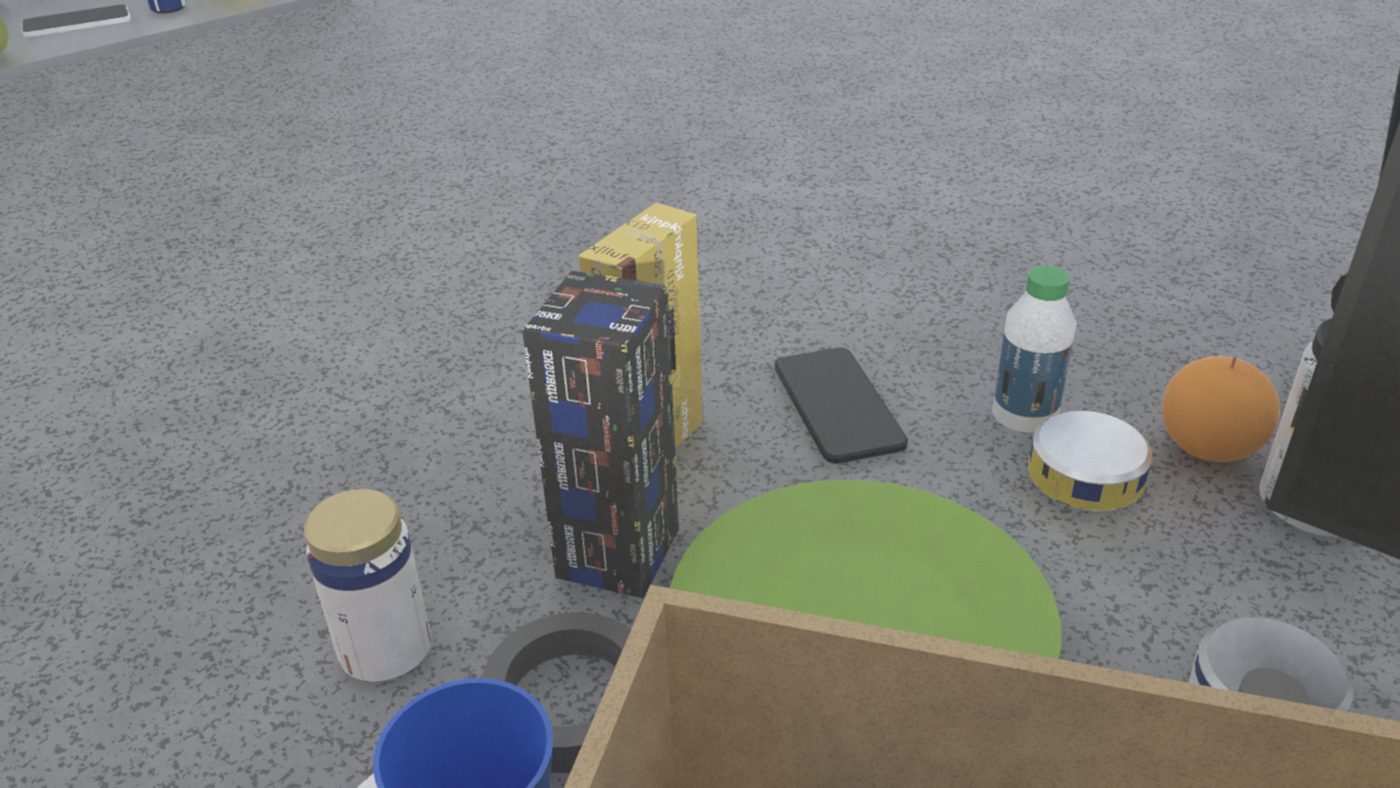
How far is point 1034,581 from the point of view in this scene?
2.575 ft

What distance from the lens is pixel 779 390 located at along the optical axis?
0.994 m

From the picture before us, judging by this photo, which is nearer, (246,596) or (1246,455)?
(246,596)

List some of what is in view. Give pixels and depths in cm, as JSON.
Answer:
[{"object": "box", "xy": [605, 429], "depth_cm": 72.3}, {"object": "bottle", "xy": [1035, 352], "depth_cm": 89.6}]

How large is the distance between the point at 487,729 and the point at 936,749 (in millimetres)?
239

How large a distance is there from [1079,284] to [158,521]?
2.710 feet

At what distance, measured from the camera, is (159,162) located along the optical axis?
1.395 meters

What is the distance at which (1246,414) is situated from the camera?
85.7 cm

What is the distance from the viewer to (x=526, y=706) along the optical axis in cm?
61.8

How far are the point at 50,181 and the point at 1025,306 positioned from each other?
111.3cm

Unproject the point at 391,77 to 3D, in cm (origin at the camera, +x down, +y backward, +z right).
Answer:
(-42.9, -160.0, -41.8)

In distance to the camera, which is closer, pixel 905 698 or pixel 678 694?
pixel 905 698

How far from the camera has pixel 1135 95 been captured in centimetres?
148.9

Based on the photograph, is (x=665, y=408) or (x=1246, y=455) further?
(x=1246, y=455)

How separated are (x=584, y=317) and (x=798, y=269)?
1.593ft

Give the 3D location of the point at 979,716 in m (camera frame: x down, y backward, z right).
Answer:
(0.151, -0.553, 0.131)

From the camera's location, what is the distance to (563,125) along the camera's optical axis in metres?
1.455

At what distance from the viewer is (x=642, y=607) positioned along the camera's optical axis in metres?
0.565
